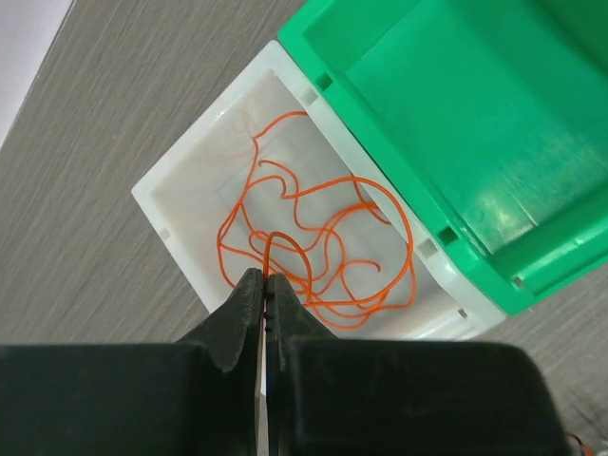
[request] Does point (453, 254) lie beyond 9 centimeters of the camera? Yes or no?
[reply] Yes
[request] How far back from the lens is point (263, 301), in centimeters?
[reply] 11.2 centimeters
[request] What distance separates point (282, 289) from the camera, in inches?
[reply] 4.7 inches
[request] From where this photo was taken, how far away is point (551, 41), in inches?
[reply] 9.0 inches
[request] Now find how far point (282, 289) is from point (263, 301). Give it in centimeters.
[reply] 1.0 centimeters
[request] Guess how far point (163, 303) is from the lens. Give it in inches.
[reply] 13.1 inches
